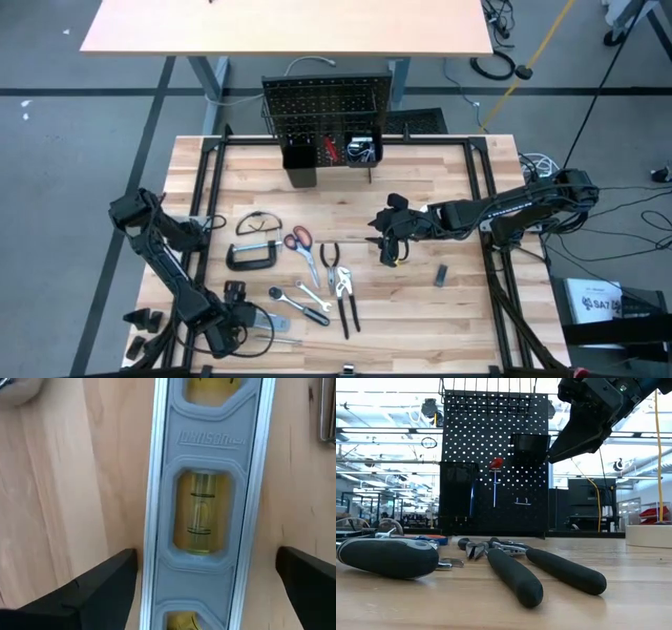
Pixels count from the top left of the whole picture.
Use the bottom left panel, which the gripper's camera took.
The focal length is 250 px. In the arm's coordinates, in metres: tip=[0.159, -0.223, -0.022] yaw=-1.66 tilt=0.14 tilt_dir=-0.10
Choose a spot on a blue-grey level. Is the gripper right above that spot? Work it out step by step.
Blue-grey level: at (205, 515)
Going straight down, the gripper lands at: (211, 560)
Gap right in the picture ≈ -0.004 m
Gap up in the picture ≈ 0.025 m
Picture right, in the arm's axes = (cos(yaw), sin(yaw)) = (cos(-1.66), sin(-1.66)) = (-0.089, -0.996)
Picture up, in the arm's axes = (-sin(yaw), cos(yaw)) = (0.996, -0.089)
Move = gap right × picture right + gap up × picture up = -0.004 × (-0.089, -0.996) + 0.025 × (0.996, -0.089) = (0.025, 0.002) m
Target = tip + move = (0.159, -0.223) + (0.025, 0.002) = (0.184, -0.221) m
Length of the move = √(0.025² + 0.002²) = 0.025 m
Lined up (within 0.02 m)? 0.025 ≥ 0.02, so no
